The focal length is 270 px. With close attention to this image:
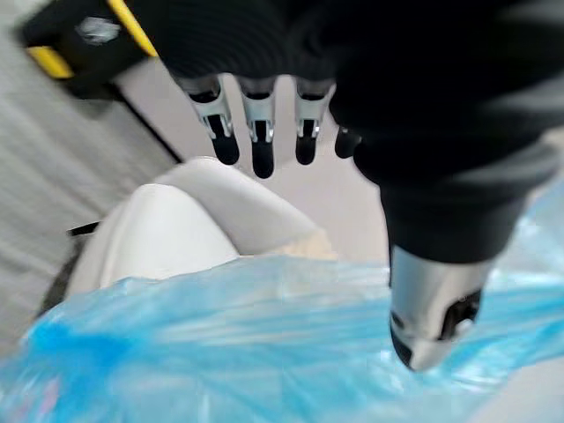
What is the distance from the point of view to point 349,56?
54 millimetres

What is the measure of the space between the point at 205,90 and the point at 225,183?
2.356 feet

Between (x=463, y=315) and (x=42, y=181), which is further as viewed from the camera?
(x=42, y=181)

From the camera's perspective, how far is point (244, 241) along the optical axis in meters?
0.896

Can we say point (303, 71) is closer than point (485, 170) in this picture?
No

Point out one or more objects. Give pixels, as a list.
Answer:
- bag (264, 344)

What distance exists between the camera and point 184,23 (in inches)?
2.57

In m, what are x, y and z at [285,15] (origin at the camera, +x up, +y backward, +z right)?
(0.044, -0.058, -0.001)

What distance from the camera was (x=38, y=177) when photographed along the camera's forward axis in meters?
0.772

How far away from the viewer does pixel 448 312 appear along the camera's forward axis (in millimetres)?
68

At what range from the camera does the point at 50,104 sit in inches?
35.95

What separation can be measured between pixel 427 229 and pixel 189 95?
11.3 centimetres

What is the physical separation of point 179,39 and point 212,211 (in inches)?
30.58

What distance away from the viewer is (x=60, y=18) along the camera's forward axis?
0.873 meters

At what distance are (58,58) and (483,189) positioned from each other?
1.364 metres

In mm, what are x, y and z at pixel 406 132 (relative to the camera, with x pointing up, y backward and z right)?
(18, -54, 23)

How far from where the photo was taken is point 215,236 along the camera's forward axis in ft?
2.664

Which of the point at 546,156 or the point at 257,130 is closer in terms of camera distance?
the point at 546,156
